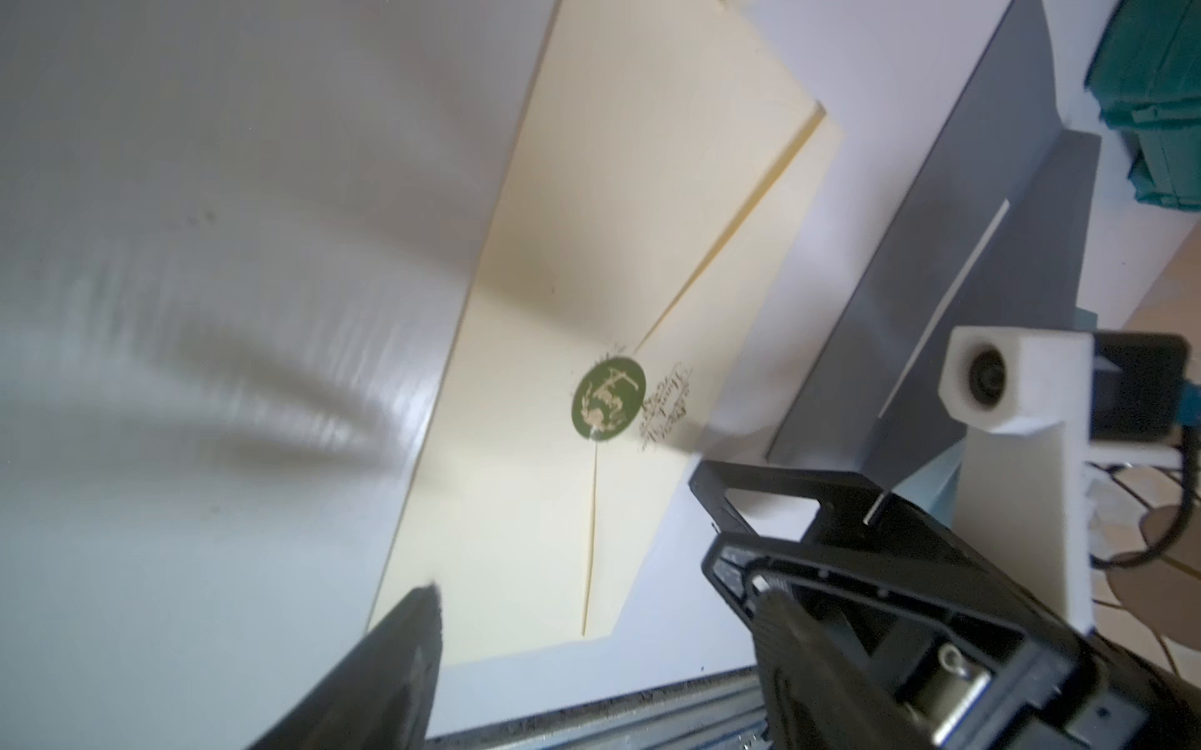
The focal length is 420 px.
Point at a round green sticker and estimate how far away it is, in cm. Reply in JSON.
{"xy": [610, 392], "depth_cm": 14.4}
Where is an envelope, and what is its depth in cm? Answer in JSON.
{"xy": [673, 149], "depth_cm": 12.0}
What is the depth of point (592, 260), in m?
0.121
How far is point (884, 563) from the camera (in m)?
0.130
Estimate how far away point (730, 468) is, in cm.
18.5
